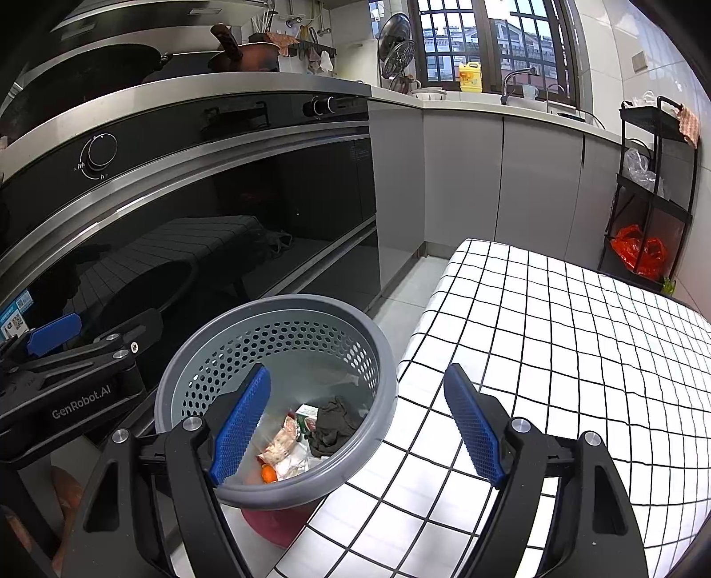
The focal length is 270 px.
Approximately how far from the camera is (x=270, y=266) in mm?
505

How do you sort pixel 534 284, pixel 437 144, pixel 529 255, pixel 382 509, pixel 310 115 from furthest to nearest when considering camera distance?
pixel 437 144 → pixel 310 115 → pixel 529 255 → pixel 534 284 → pixel 382 509

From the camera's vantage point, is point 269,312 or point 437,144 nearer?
point 269,312

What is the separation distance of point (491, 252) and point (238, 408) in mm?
490

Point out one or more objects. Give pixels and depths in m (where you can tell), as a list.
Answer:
- grey perforated trash basket (285, 311): 0.366 m
- dark crumpled cloth (333, 427): 0.404 m
- black shelf cart (653, 191)
- orange bag (640, 251)
- white checked cloth (556, 338): 0.278 m

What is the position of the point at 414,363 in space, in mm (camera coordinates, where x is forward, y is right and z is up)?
(277, 60, -63)

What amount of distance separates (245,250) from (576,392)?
522 mm

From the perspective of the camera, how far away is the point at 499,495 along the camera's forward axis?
0.158 ft

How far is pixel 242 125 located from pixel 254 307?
0.300m

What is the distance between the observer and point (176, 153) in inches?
10.69

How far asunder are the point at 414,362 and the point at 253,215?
14.12 inches

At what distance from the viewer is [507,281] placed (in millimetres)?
387

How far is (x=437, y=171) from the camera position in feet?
3.579

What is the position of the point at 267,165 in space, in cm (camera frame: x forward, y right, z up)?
(42.6, -15.9, 24.7)

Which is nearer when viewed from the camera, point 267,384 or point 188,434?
point 188,434

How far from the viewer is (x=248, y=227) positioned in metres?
0.433

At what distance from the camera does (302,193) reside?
1.728ft

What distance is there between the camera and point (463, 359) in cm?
27.6
